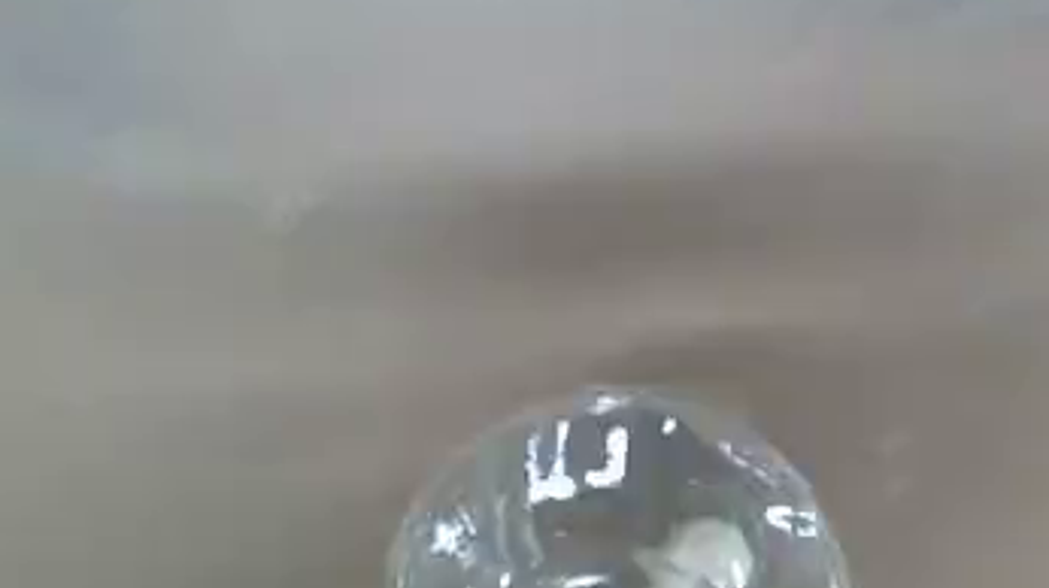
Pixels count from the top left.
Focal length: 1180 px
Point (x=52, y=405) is 0 centimeters above the tabletop.
